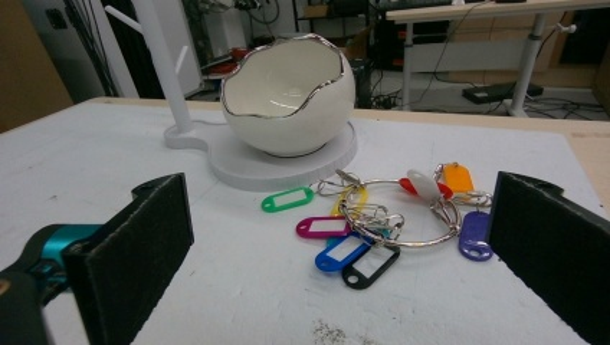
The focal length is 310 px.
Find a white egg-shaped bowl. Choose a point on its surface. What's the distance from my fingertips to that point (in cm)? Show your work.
Where the fingertips would meet: at (329, 190), depth ≈ 11.2 cm
White egg-shaped bowl: at (288, 89), depth ≈ 35.9 cm
Forward = object depth - fingertip depth = 35.9 - 11.2 = 24.7 cm
Right of the fingertips ≈ -2.8 cm
Down from the fingertips ≈ -10.1 cm
Total distance = √(forward² + right² + down²) = √(24.7² + (-2.8)² + (-10.1)²) = 26.8 cm
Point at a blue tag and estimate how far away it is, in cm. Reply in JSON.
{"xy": [475, 249], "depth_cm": 20.9}
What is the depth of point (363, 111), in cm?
47.1
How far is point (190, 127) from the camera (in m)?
0.406
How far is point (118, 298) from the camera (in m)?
0.061
